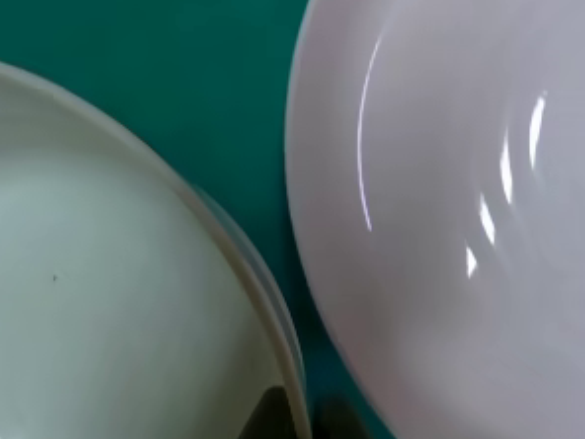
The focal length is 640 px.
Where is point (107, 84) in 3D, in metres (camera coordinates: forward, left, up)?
(0.172, 0.049, 0.036)

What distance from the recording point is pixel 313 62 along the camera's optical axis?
14.1 cm

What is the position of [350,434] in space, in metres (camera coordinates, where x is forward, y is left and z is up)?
(0.078, -0.007, -0.026)

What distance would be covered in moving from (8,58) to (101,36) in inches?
1.07

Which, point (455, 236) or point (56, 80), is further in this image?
point (56, 80)

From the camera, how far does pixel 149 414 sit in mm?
128

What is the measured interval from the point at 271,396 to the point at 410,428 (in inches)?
2.14

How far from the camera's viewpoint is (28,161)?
0.414 ft

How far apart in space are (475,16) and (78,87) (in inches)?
4.15

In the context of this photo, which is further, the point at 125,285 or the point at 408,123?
the point at 408,123

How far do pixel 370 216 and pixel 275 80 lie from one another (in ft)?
0.15

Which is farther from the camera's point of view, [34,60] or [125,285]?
[34,60]

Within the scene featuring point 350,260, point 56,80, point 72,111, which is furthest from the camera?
point 56,80

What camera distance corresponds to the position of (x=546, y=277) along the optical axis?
14.8 centimetres

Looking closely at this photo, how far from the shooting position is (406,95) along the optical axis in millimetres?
153

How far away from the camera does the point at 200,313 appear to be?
124 millimetres

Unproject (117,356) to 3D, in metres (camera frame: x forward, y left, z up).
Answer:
(0.128, 0.034, -0.027)

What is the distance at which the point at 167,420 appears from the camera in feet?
0.42

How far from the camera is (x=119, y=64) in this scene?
172mm

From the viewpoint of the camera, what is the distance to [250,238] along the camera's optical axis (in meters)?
0.16

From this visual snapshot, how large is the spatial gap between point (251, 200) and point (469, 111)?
5.8 cm

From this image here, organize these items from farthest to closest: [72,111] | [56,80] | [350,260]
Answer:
[56,80]
[350,260]
[72,111]
